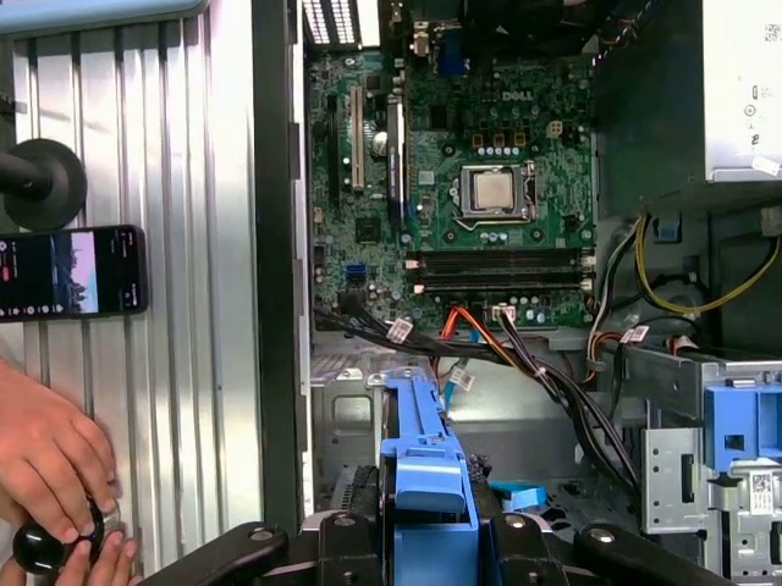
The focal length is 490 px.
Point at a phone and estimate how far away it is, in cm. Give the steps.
Location: (73, 272)
Opposite edges: (69, 229), (74, 317)
Span in pixels = √((74 − 69)² + (317 − 229)²) = 88 px
True span ≈ 7.8 cm
Distance = focal length × true span ÷ span in pixels = 490 × 7.8 ÷ 88 = 43.4 cm
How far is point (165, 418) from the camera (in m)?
0.44
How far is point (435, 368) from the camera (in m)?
0.37
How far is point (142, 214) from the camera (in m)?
0.44
